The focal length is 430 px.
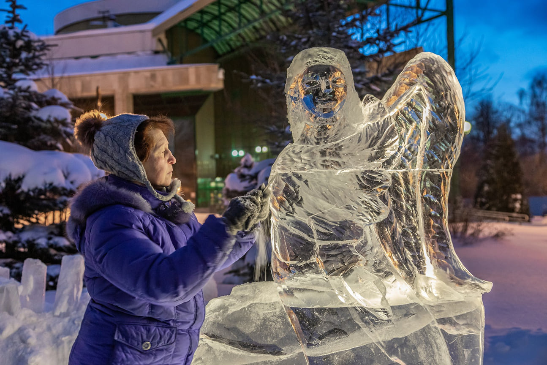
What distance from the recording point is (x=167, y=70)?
41.2ft

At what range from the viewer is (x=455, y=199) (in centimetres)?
1037

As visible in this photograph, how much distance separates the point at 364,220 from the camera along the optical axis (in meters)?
1.66

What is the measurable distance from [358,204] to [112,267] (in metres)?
0.90

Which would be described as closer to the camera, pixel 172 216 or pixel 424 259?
pixel 172 216

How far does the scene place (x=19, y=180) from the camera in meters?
5.43

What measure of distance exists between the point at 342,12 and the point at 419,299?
16.5 feet

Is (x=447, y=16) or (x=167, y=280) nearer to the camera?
(x=167, y=280)

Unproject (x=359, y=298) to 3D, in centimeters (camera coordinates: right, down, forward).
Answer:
(32, 43, 162)

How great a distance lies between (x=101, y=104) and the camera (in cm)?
257

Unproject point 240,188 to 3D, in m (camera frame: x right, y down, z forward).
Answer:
(-0.47, 0.08, 6.13)

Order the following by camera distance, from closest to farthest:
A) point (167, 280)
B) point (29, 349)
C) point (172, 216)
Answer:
point (167, 280) < point (172, 216) < point (29, 349)

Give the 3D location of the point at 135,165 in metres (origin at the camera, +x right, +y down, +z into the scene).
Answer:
(-0.46, -0.06, 1.44)

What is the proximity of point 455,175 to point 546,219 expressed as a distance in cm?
682

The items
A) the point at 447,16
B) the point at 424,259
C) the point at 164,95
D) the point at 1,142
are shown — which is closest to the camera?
the point at 424,259

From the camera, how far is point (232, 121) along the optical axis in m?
16.7

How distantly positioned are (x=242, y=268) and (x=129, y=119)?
191 inches

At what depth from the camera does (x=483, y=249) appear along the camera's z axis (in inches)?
328

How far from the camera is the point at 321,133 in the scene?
1.70 meters

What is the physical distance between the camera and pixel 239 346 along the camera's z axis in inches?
72.4

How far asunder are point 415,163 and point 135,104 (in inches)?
490

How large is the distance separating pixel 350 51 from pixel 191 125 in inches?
377

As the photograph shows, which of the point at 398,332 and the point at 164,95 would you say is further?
the point at 164,95
